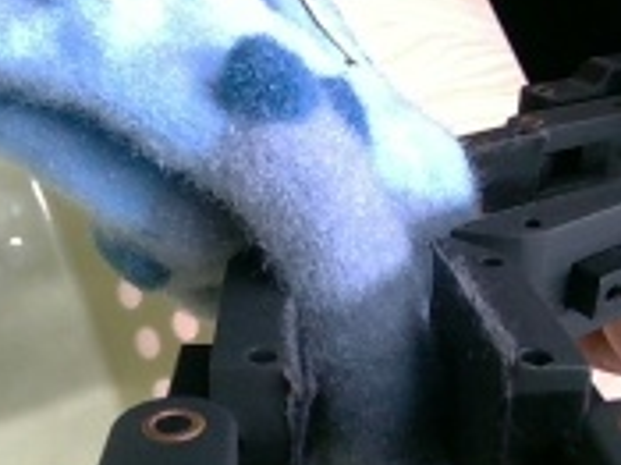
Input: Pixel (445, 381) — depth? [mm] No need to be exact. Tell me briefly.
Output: Roughly 93 mm.
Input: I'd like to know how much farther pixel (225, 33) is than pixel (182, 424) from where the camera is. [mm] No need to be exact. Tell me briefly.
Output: 31 mm behind.
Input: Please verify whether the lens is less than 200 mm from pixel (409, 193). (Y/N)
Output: Y
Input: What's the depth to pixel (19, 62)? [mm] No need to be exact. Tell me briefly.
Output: Looks like 86 mm.
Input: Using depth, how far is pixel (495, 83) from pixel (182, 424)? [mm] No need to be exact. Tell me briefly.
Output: Approximately 571 mm.
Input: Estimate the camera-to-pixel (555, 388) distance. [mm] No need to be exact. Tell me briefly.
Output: Pixel (555, 388) sits about 71 mm away.
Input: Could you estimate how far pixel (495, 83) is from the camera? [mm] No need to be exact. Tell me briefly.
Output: Roughly 603 mm.
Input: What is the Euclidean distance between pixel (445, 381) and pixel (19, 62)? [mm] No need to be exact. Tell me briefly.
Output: Just about 62 mm.
